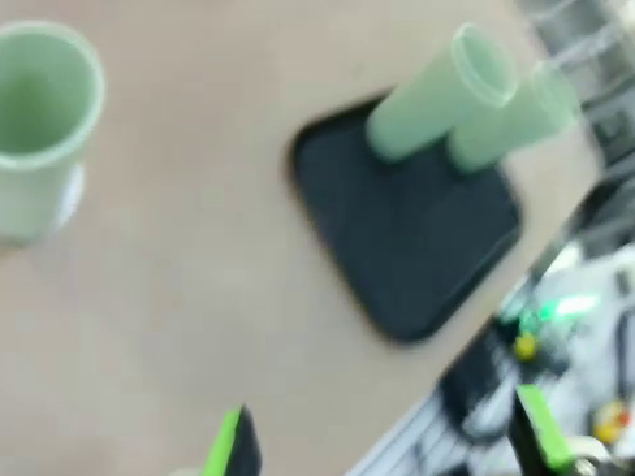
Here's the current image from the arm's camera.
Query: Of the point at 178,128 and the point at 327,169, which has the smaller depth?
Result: The point at 178,128.
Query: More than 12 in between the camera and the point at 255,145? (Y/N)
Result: Y.
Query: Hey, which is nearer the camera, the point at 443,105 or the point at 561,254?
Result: The point at 443,105.
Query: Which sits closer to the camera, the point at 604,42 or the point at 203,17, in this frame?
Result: The point at 203,17.
